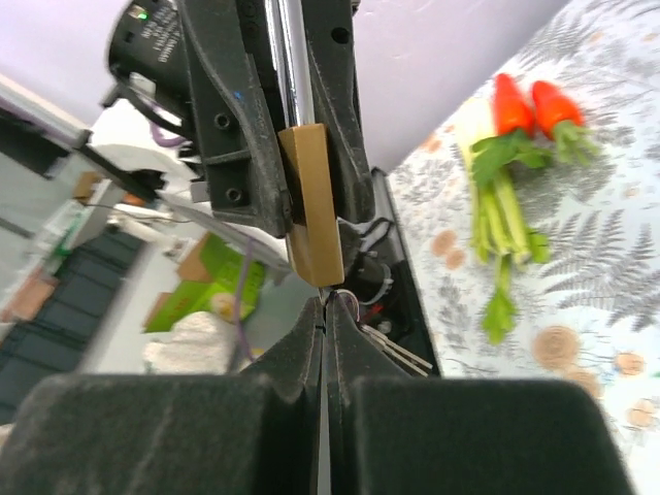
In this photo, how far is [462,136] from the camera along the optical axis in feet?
1.88

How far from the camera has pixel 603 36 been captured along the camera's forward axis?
0.50 m

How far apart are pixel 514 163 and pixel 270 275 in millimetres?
627

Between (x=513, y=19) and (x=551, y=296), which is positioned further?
(x=513, y=19)

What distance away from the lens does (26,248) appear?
258.0 cm

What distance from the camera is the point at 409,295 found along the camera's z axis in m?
0.53

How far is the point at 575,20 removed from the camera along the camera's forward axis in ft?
1.82

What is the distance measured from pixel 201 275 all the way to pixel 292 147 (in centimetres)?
83.2

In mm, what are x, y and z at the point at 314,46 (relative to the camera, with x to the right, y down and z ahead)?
(-6, -73, 144)

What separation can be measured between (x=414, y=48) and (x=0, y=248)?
112.66 inches

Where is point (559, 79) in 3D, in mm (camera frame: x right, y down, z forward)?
(296, -223, 519)

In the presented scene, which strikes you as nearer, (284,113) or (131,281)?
(284,113)

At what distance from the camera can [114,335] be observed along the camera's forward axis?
92.59 inches

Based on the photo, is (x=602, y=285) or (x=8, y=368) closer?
(x=602, y=285)

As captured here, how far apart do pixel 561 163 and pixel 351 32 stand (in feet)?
1.27

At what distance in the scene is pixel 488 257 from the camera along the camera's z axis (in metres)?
0.46

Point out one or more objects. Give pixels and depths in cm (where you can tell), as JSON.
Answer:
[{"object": "key", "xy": [322, 248], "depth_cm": 11.4}, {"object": "ring", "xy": [352, 303]}]

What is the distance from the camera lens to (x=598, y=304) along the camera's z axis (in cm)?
33.7
